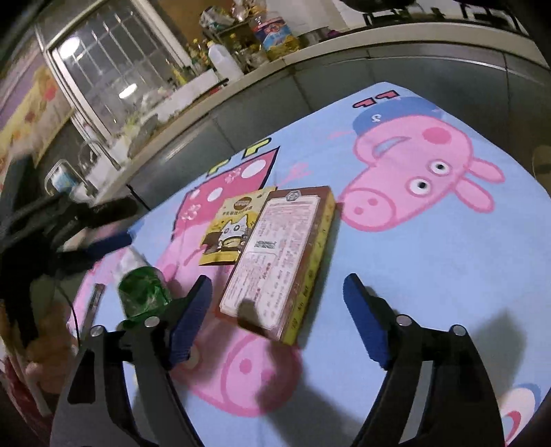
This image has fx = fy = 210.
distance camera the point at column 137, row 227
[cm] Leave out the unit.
45.3
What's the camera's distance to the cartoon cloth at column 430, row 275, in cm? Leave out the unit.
10.4
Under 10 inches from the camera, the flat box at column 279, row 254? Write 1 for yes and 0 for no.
1
